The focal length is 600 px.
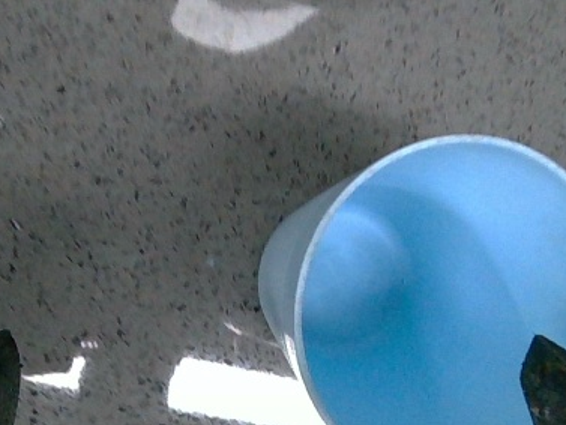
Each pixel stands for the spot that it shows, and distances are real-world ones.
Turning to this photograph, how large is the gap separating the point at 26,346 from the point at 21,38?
0.100 metres

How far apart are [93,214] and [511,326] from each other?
0.130 meters

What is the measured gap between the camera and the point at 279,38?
214 mm

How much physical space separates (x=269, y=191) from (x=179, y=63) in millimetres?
53

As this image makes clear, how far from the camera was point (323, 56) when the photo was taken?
0.218 m

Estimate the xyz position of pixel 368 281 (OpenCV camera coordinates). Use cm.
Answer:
(3.0, 2.5, 21.6)

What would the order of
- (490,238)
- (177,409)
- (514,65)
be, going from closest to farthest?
(490,238) < (177,409) < (514,65)

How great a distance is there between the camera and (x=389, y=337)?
8.36 inches

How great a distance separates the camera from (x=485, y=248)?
0.587ft

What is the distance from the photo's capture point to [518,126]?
23.8 centimetres

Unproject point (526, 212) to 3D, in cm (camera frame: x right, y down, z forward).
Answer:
(6.0, 0.0, 15.7)

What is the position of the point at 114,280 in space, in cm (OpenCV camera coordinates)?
(-5.6, 2.2, 19.3)

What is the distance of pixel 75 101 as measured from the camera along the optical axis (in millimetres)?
193

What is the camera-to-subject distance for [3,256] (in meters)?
0.183

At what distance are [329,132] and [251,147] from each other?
0.095 ft

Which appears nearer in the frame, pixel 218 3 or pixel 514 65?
pixel 218 3

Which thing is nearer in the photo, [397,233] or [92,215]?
[92,215]

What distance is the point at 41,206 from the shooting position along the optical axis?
0.188 metres

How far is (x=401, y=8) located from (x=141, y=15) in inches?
3.69

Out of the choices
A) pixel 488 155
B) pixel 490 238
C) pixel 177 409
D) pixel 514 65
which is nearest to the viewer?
pixel 488 155

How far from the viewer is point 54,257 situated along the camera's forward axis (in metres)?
0.188

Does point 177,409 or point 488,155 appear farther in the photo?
point 177,409

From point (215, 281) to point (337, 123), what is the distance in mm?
70
